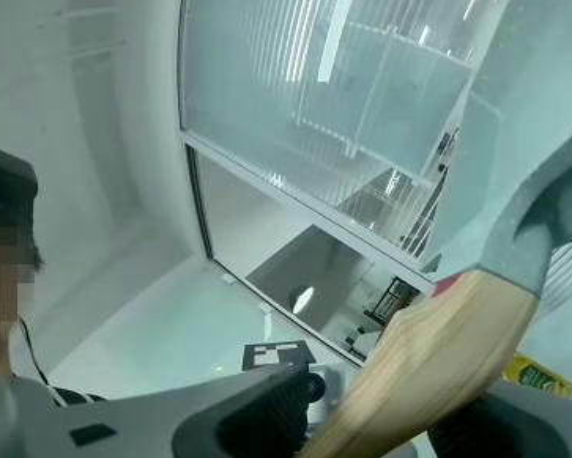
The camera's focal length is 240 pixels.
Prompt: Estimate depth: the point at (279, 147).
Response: 83.6 centimeters

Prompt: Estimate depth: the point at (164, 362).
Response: 130.0 centimeters

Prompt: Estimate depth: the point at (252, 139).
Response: 90.2 centimeters

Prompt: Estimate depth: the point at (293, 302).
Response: 381.1 centimeters

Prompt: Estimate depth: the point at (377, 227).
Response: 72.9 centimeters

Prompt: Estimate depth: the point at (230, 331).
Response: 144.5 centimeters

